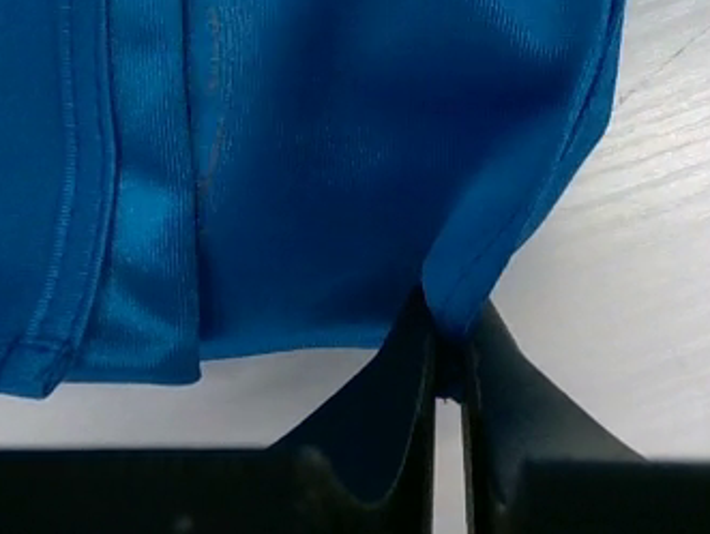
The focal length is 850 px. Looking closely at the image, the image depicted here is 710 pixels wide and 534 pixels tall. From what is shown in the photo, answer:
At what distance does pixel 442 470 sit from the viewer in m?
0.091

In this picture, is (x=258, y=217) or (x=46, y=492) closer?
(x=46, y=492)

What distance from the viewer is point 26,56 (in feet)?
0.466

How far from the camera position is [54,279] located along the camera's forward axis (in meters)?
0.153

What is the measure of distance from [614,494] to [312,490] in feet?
0.041

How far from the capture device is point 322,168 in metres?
0.143

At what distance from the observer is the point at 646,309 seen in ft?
0.511

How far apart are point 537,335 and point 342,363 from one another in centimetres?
3.8

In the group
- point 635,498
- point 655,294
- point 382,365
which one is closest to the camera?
point 635,498

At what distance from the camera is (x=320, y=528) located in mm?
38

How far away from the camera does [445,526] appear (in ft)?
0.323

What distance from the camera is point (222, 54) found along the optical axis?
138mm

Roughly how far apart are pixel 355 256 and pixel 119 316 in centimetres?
4.3

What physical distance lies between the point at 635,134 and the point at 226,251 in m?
0.075

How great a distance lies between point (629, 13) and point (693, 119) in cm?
2.2

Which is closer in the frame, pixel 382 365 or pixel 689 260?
pixel 382 365

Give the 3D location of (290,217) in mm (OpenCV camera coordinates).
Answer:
(-11, -9, 147)

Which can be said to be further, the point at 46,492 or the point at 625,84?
the point at 625,84

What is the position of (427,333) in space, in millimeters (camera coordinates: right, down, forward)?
(11, 9, 121)

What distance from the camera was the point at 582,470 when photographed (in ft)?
0.110

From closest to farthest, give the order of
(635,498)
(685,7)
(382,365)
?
(635,498), (382,365), (685,7)

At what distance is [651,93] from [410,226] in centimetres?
4.8

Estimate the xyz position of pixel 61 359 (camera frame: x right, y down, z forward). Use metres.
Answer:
(-0.052, 0.016, 0.160)
